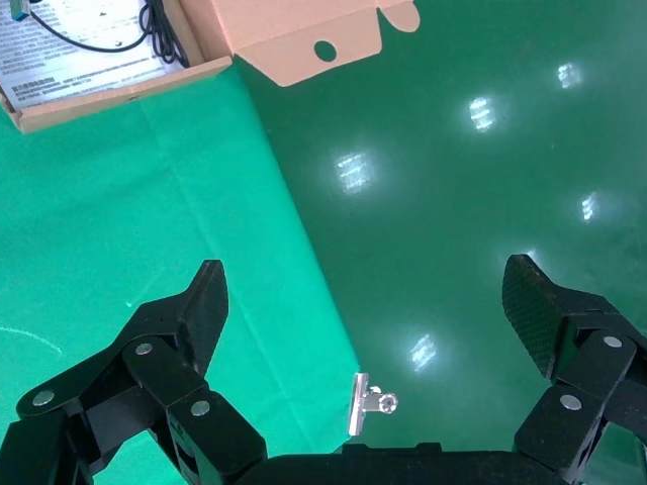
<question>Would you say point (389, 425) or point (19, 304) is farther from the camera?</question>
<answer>Comparing point (389, 425) with point (19, 304), the object at greater depth is point (389, 425).</answer>
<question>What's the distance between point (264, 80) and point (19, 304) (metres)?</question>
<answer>The segment joining point (264, 80) and point (19, 304) has a length of 0.301m.</answer>
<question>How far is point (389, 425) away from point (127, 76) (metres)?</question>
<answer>Taking depth into account, point (389, 425) and point (127, 76) are 0.492m apart.</answer>
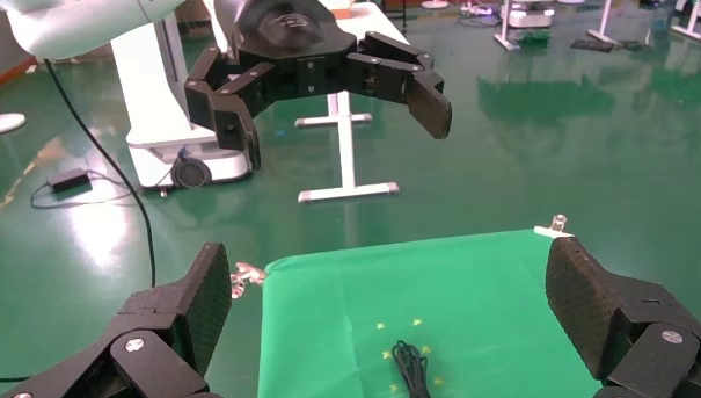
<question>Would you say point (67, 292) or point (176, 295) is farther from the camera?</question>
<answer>Comparing point (67, 292) with point (176, 295), the object at greater depth is point (67, 292).</answer>
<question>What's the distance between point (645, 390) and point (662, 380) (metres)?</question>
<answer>The segment joining point (645, 390) and point (662, 380) has a length of 0.005m.</answer>
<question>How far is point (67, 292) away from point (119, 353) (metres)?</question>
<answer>Taking depth into account, point (67, 292) and point (119, 353) are 1.850m apart.</answer>
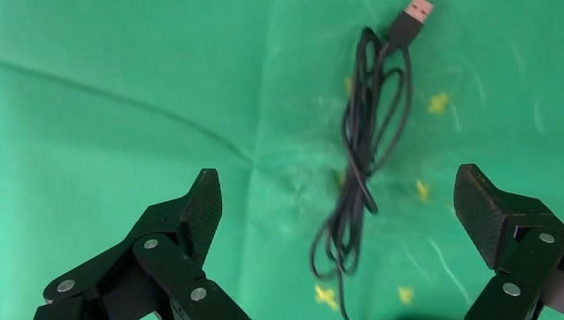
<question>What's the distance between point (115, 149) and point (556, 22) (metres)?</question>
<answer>The segment joining point (115, 149) and point (556, 22) has a length of 0.289m.</answer>
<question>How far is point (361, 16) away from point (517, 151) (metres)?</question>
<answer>Taking depth into account, point (361, 16) and point (517, 151) are 0.137m apart.</answer>
